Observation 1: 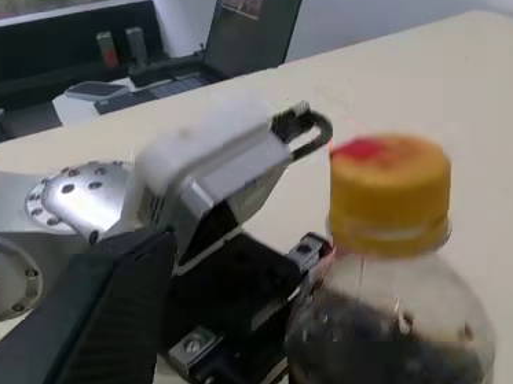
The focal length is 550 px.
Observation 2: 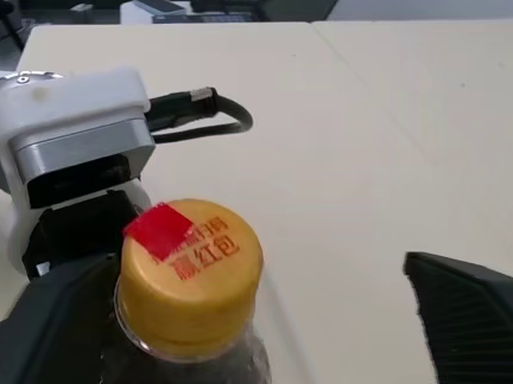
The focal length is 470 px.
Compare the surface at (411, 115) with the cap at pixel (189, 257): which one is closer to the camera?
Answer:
the cap at pixel (189, 257)
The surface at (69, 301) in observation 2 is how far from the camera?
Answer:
7.2 centimeters
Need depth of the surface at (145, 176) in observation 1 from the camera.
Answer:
15.3 centimeters
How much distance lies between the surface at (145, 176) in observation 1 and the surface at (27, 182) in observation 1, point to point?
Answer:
12.6 centimeters
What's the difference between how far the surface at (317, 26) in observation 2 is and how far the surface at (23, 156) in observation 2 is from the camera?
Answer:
56.7 centimeters
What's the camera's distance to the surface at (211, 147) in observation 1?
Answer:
15.2 centimeters
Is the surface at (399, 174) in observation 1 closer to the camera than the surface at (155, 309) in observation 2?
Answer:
no
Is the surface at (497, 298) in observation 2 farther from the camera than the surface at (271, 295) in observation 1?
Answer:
no
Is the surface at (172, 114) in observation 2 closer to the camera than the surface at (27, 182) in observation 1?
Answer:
yes
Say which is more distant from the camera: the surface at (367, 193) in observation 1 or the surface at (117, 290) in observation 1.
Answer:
the surface at (367, 193) in observation 1
